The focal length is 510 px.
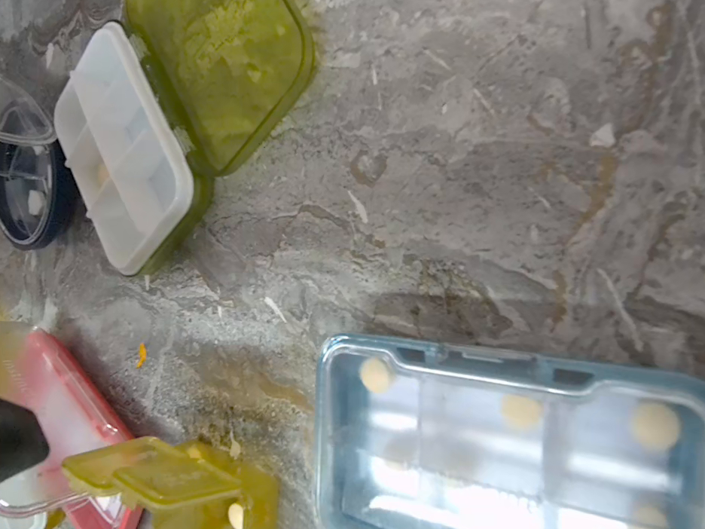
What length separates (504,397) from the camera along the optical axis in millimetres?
148

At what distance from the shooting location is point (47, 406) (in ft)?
0.87

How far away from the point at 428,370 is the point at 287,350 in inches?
2.75

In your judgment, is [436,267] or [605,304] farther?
[436,267]

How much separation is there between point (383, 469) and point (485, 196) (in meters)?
0.09

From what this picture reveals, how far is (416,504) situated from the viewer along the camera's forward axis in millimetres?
163

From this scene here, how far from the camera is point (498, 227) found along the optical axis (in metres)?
0.16

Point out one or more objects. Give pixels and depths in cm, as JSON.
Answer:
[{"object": "small amber pillbox", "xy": [222, 527], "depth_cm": 20.4}, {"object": "lime-green pillbox", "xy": [222, 18], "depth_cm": 21.4}, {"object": "dark round pillbox", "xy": [27, 192], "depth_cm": 27.6}, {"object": "blue-grey pillbox", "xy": [526, 465], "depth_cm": 14.7}]

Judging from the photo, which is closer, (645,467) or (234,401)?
(645,467)

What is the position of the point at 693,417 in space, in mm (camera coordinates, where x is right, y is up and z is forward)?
(81, -34, 116)

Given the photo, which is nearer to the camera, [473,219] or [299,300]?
[473,219]

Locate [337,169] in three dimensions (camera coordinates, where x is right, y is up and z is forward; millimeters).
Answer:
(-6, 32, 188)

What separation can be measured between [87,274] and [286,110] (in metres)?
0.16

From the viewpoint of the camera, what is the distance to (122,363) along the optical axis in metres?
0.27

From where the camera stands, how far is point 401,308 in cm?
17.8

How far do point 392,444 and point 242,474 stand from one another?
0.245 ft

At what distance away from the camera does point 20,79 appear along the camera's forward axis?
1.020 feet

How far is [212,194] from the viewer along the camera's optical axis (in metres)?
0.22
